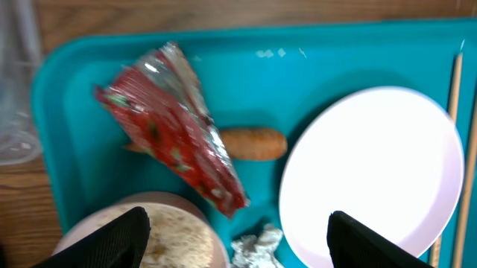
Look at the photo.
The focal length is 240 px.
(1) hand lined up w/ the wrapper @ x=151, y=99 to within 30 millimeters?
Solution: no
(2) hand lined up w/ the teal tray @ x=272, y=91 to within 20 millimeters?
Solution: no
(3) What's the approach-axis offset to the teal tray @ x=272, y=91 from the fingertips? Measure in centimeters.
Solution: 13.1 centimeters
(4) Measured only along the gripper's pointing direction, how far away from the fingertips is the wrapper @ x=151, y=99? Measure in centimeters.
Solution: 8.4 centimeters
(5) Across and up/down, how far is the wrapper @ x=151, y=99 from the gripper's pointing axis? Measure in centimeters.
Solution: left: 5.8 centimeters, then up: 2.3 centimeters
